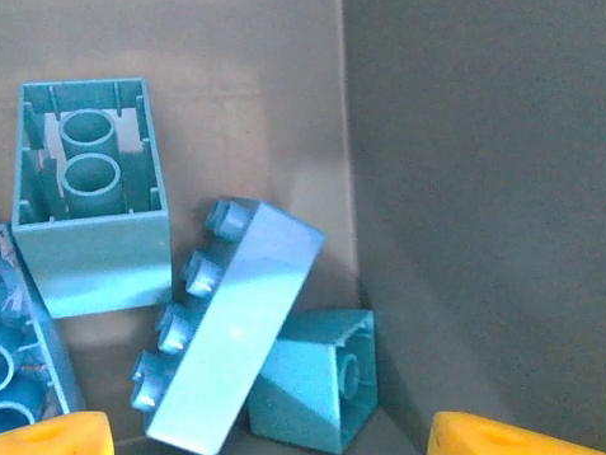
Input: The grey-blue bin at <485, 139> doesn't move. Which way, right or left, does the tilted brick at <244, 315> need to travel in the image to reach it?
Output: Right
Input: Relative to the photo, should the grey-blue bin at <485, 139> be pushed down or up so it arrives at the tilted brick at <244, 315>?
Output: Down
